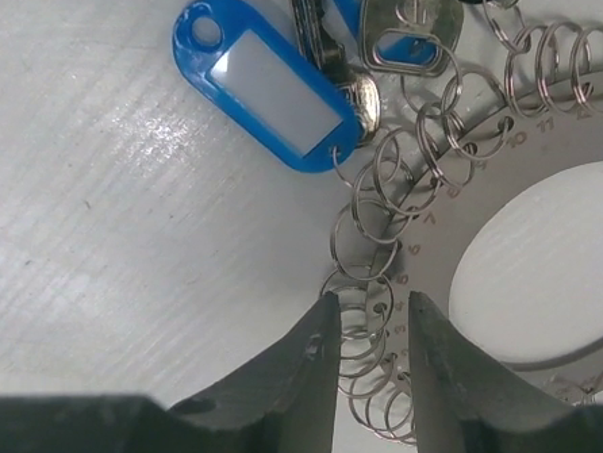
Q1. In the camera image, the small key at pixel (404,4) is present on which side of the blue tag at pixel (235,58): right or left?
A1. right

Q2. If the robot visits the blue tag at pixel (235,58) first and then the small key at pixel (404,4), which way does it travel between them, left or right?
A2. right

